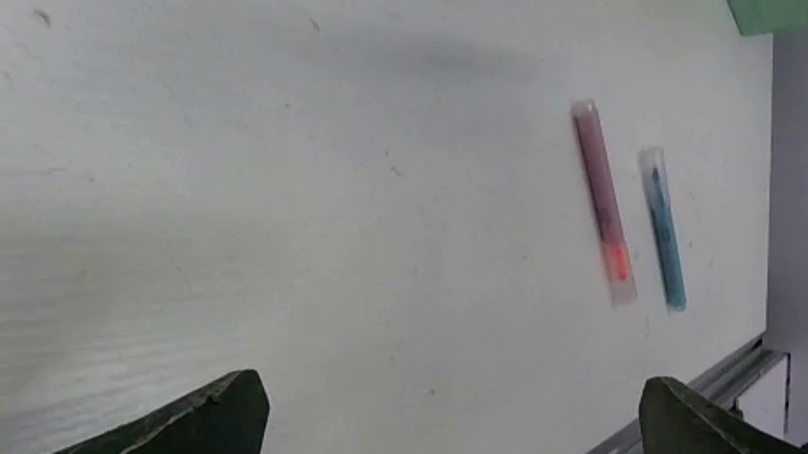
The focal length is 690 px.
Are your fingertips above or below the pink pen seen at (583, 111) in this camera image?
below
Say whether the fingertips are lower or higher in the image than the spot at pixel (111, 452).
higher
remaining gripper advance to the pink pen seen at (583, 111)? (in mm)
222 mm
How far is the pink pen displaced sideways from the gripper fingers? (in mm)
right by 60 mm
